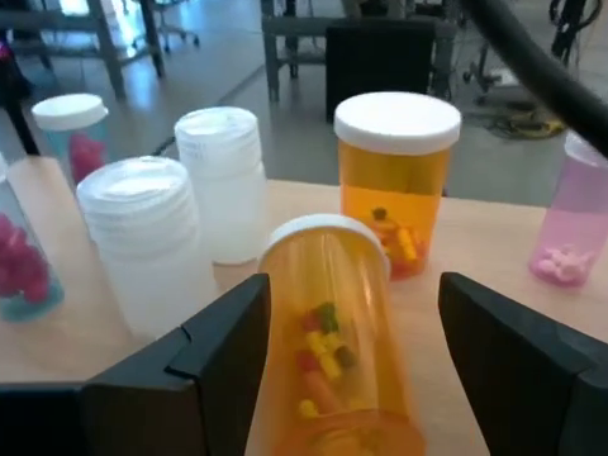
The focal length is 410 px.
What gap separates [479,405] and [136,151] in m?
2.387

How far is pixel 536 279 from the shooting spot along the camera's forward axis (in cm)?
16.7

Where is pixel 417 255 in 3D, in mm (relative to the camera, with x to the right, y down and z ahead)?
(47, 11, 166)

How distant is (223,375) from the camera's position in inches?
2.77

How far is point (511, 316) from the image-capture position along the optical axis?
0.076 metres

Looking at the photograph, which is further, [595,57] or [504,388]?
[595,57]

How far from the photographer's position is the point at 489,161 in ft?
6.603

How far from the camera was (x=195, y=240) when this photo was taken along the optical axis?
0.131m

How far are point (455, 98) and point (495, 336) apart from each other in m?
2.915

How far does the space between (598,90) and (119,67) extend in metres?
3.366

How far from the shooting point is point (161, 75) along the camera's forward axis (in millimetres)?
3267

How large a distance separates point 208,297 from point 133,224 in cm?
4.0

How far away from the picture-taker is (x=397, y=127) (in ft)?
0.444

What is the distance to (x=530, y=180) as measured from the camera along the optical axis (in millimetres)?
1851

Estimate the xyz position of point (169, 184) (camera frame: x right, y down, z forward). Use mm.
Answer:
(-38, -13, 120)

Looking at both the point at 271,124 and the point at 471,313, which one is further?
the point at 271,124

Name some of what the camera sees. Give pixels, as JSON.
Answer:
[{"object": "orange medicine bottle", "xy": [328, 342]}]

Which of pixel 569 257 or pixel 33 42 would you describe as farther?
pixel 33 42
